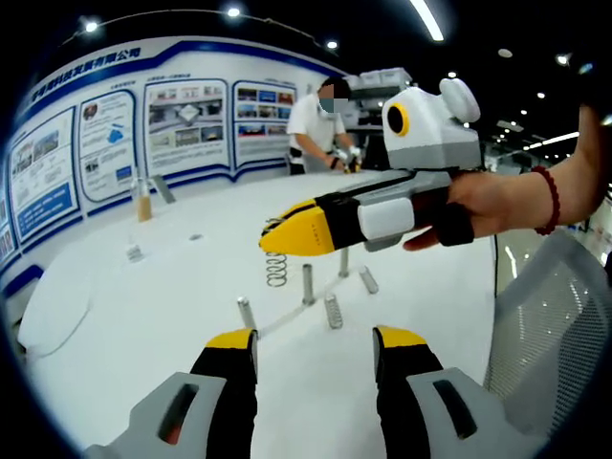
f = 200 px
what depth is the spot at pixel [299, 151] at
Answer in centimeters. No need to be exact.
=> Somewhere near 150 cm.
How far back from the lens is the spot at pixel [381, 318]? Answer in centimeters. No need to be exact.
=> It's 23 cm away.
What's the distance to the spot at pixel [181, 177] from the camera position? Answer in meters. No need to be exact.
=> It's about 1.75 m away.
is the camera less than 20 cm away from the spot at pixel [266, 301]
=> no
